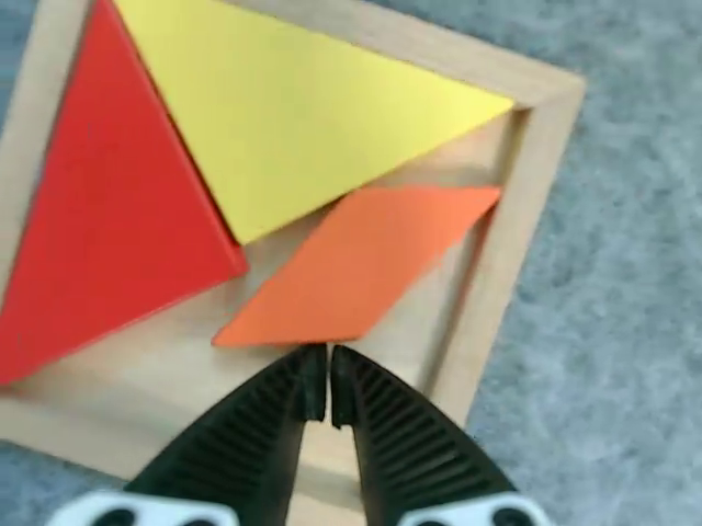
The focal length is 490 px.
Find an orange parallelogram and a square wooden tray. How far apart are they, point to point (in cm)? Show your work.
Orange parallelogram: pixel (362, 263), depth ~ 11.0 cm
Square wooden tray: pixel (545, 166), depth ~ 11.1 cm
Difference in the image plane ~ 4.6 cm
Depth difference = 11.1 - 11.0 = 0.1 cm
Straight-line distance = sqrt(difference in the image plane**2 + depth difference**2) = sqrt(4.6**2 + 0.1**2) = 4.6 cm
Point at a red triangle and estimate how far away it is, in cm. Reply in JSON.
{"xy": [110, 220], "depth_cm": 10.9}
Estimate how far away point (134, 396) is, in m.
0.118
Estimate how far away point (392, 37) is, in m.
0.106
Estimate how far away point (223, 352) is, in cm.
11.8
